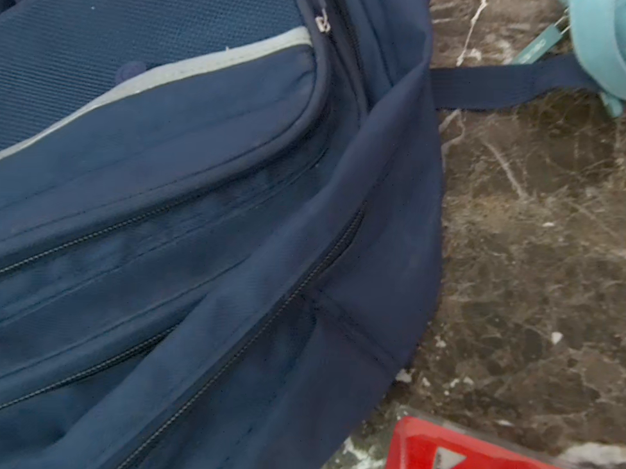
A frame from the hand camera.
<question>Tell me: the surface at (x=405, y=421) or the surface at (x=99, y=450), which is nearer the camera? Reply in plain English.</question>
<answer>The surface at (x=99, y=450) is closer.</answer>
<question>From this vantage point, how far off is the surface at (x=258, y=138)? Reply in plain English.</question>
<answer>The surface at (x=258, y=138) sits about 15.9 cm away.</answer>
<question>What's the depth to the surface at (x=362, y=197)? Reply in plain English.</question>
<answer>Roughly 15.9 cm.</answer>
